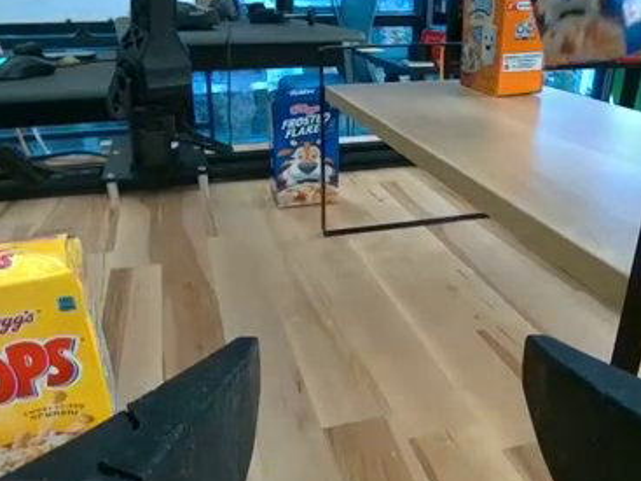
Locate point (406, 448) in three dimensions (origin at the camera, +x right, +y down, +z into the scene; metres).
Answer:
(0.048, 0.115, 0.307)

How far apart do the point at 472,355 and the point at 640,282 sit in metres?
0.232

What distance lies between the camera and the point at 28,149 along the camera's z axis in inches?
34.91

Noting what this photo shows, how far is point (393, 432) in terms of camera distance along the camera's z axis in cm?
31.9

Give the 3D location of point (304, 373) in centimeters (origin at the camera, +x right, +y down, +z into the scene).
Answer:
(-1.0, 8.8, 37.2)

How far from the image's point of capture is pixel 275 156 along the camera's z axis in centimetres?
63.7

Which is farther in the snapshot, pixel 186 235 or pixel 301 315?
pixel 186 235

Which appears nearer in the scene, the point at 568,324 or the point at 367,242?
the point at 568,324

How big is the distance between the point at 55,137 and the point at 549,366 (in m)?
1.042

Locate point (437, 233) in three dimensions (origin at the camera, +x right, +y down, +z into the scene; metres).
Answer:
(0.121, -0.007, 0.580)

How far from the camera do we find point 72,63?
1.285m

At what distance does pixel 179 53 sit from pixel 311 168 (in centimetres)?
20.1

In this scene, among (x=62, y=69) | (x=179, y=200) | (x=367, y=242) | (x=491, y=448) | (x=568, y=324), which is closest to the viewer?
(x=491, y=448)

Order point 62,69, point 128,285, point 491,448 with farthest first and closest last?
point 62,69
point 128,285
point 491,448

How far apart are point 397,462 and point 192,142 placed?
0.561 m

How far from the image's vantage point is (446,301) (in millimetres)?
453

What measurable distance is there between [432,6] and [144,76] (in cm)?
319.1

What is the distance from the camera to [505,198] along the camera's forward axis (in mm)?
241

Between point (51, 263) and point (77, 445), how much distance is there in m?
0.200

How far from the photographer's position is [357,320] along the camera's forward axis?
1.411 feet

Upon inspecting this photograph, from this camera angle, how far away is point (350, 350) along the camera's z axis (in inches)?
15.51

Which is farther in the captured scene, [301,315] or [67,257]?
[301,315]

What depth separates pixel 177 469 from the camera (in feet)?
0.223
